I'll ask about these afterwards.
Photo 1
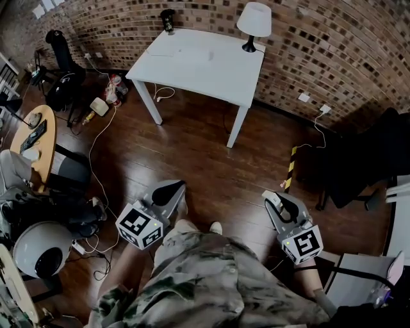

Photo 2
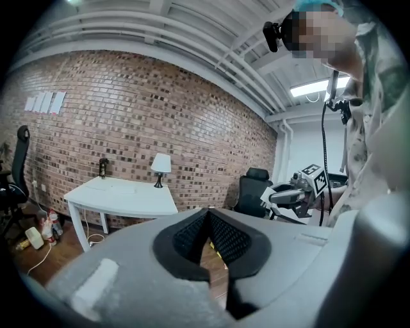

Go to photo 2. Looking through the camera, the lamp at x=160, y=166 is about 0.88 m away.
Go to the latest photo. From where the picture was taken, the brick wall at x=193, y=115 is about 1.20 m away.
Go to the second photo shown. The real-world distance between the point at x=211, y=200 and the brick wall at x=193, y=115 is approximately 1.26 m.
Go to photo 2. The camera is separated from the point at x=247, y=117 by 1.76 m.
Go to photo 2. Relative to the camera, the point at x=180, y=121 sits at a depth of 1.12 m.
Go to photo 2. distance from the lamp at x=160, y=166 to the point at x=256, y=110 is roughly 2.34 m
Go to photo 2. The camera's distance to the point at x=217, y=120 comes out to 1.40 m.
